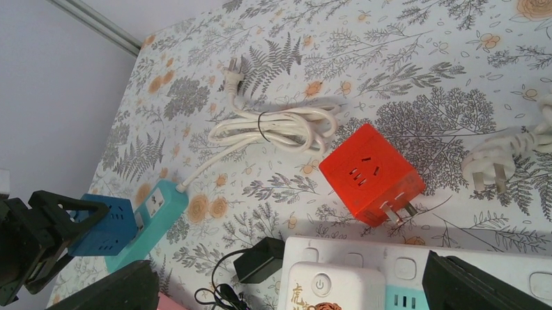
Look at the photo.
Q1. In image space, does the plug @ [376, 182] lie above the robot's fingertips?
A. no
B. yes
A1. B

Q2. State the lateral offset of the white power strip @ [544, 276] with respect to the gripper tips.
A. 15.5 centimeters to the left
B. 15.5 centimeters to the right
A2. B

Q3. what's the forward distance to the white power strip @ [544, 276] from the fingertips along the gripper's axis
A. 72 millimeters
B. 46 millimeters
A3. A

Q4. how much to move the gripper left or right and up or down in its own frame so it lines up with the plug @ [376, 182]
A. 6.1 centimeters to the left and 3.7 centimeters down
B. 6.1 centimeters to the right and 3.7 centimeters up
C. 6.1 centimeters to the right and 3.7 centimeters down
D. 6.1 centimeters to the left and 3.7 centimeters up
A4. C

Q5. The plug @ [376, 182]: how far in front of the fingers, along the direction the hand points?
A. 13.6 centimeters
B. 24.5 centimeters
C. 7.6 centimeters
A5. A

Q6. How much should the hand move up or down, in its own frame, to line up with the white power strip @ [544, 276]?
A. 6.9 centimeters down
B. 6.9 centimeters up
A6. A

